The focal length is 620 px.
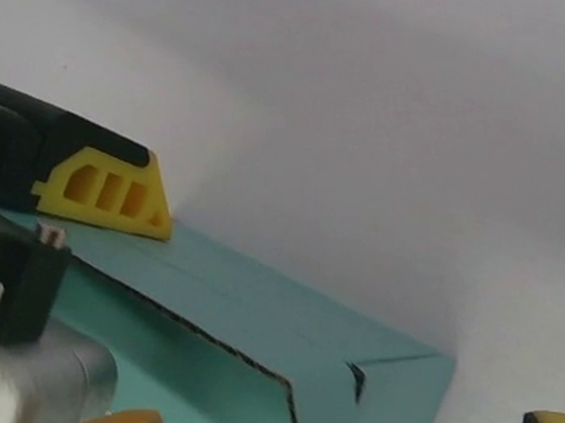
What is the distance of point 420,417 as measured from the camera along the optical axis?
21.2cm

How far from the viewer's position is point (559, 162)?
0.760ft

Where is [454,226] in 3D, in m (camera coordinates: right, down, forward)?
(0.069, 0.006, 0.244)

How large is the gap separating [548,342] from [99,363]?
0.542 feet

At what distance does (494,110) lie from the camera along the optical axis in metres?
0.25

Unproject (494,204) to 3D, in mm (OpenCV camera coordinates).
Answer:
(84, -3, 239)

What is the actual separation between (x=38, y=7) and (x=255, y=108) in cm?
17.5

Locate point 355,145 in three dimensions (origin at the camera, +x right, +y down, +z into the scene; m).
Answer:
(0.032, -0.029, 0.272)

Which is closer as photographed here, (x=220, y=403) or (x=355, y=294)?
(x=220, y=403)

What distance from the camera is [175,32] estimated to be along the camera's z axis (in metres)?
0.33

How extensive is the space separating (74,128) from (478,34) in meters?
0.17

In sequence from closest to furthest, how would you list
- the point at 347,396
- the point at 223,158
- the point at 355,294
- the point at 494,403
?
the point at 347,396 → the point at 494,403 → the point at 355,294 → the point at 223,158

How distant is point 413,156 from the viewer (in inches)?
10.19

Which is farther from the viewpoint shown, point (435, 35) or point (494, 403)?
point (435, 35)

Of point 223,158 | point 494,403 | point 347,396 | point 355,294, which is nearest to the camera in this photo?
point 347,396

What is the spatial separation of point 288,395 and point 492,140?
0.17m

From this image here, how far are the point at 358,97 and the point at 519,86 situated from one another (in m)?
0.07

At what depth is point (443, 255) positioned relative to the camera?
243 mm

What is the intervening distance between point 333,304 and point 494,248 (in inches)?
2.68

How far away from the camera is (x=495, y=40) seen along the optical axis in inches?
10.05

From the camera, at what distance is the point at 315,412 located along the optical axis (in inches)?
4.72

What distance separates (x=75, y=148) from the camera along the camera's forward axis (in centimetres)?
17.8

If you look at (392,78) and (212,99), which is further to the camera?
(212,99)
